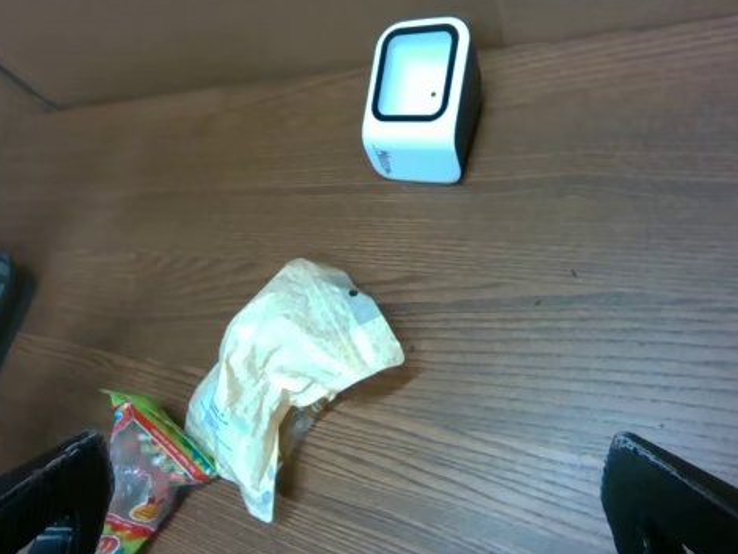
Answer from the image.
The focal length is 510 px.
1. Give me the range from the camera to the surface at x=18, y=432. Round it. Reply in plain English.
Roughly 0.57 m.
2. depth of the surface at x=217, y=369
Round it. Reply in plain English.
It's roughly 0.45 m from the lens.
3. Range to the surface at x=619, y=329? Round it. Reply in plain English.
The depth is 0.37 m.
4. From the camera's point of view, is the surface at x=112, y=295 more than 1.5 m away? (yes/no)
No.
5. Between the surface at x=213, y=414 and the surface at x=619, y=329, what's the distance? Round it. Reply in plain English.
Around 0.33 m.
6. Compute the depth of the surface at x=719, y=36 in camera coordinates. Round it. Reply in plain English.
About 0.43 m from the camera.
7. distance from the surface at x=217, y=369 to the surface at x=112, y=295? Round it. Reply in plain English.
It comes to 0.24 m.
